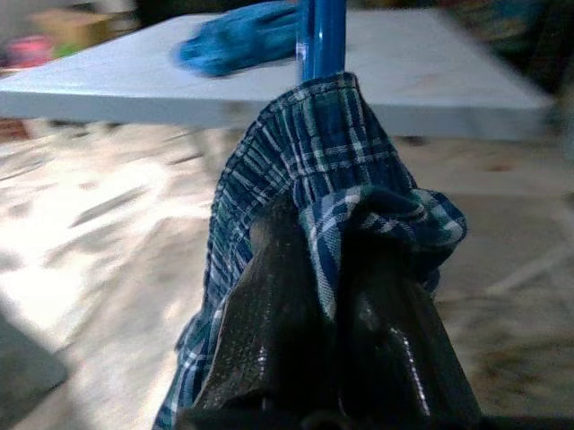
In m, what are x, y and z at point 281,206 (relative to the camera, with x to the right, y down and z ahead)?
(-0.001, -0.001, 0.086)

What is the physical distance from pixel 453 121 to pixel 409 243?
16.99 inches

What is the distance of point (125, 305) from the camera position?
1115 mm

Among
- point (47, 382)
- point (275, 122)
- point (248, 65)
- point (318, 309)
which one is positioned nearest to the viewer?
point (318, 309)

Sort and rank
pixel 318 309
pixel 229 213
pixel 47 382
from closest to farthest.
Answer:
pixel 318 309, pixel 229 213, pixel 47 382

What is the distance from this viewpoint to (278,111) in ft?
0.307

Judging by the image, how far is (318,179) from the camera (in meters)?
0.087

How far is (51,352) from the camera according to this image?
909mm

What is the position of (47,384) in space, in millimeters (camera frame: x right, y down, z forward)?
(-595, 434, 905)

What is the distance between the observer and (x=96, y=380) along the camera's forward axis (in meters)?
0.929

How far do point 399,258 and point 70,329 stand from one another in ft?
4.047

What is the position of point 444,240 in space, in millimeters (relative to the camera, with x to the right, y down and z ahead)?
(34, 6, 78)

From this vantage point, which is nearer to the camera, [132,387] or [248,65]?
[248,65]

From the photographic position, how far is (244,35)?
0.569 meters

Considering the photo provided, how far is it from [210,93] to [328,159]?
43.8cm

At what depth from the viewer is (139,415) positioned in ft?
2.808

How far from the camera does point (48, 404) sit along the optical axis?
889 millimetres

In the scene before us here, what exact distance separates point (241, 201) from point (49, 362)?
3.410 feet

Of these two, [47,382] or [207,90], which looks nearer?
[207,90]

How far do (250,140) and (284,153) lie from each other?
15mm

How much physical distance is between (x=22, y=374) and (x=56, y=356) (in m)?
0.073

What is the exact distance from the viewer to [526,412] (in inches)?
31.97
